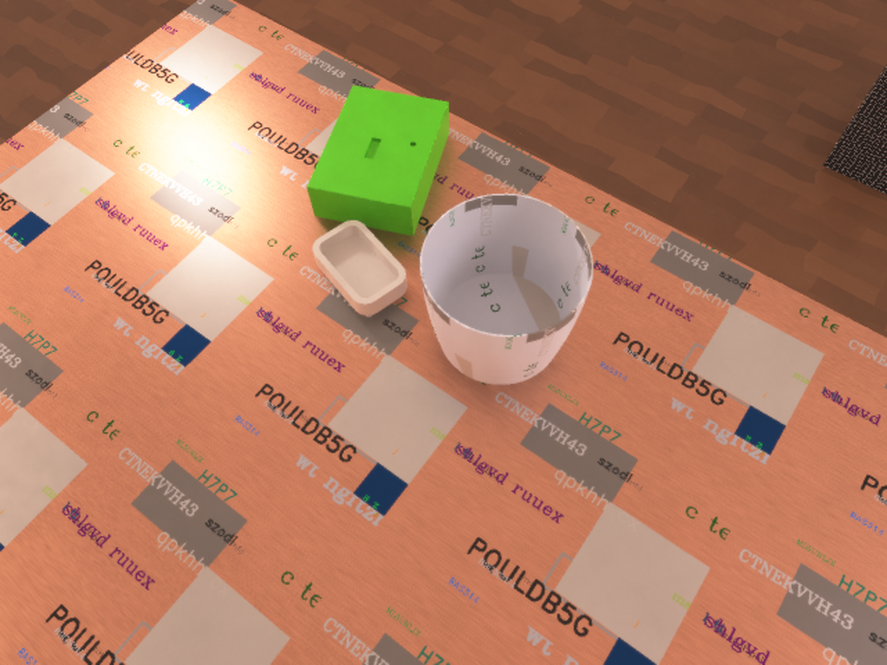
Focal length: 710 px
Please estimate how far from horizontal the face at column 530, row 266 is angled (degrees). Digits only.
81

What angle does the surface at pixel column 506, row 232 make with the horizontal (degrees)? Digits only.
84

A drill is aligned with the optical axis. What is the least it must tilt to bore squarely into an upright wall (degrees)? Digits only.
61

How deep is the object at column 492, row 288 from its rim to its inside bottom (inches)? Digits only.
4

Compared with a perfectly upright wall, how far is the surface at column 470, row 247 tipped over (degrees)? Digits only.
7

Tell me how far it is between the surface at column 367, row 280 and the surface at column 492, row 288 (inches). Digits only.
4

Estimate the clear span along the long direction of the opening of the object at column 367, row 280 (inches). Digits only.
3

